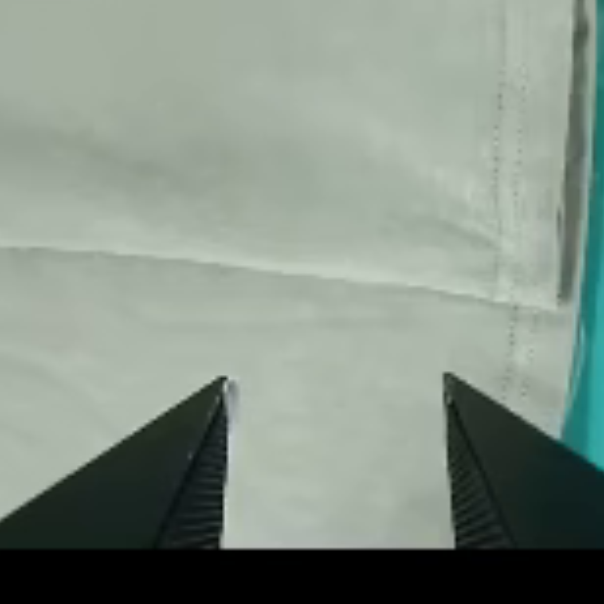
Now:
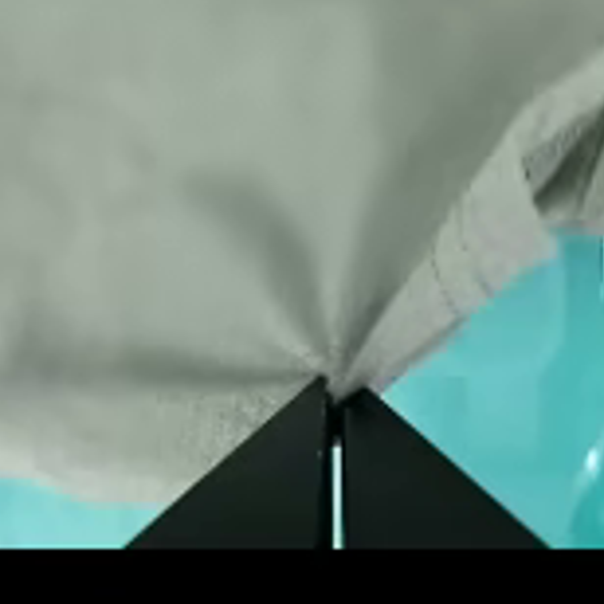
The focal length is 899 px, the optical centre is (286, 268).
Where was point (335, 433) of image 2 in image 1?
on the gripper
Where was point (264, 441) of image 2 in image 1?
on the gripper
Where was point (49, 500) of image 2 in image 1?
out of view
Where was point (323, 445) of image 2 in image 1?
on the gripper
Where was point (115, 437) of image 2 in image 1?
out of view
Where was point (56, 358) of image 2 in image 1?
out of view
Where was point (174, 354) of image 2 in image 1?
out of view
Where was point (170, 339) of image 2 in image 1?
out of view
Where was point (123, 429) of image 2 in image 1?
out of view
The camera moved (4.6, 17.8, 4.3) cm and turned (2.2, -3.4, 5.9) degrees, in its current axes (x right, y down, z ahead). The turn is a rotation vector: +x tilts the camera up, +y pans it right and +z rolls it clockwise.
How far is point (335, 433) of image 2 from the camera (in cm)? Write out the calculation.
In image 1: it moves with the camera, so can't triangulate
Depth ≈ 14.4 cm
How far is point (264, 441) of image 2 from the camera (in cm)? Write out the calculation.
In image 1: it moves with the camera, so can't triangulate
Depth ≈ 13.8 cm
